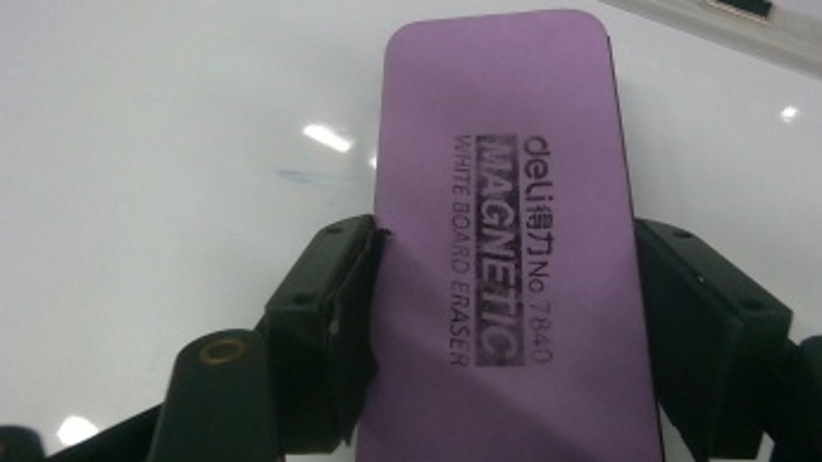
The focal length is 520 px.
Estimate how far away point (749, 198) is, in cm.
13.0
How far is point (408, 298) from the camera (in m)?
0.085
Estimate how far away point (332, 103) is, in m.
0.148
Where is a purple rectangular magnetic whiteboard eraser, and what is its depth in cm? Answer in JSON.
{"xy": [508, 425], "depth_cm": 7.7}
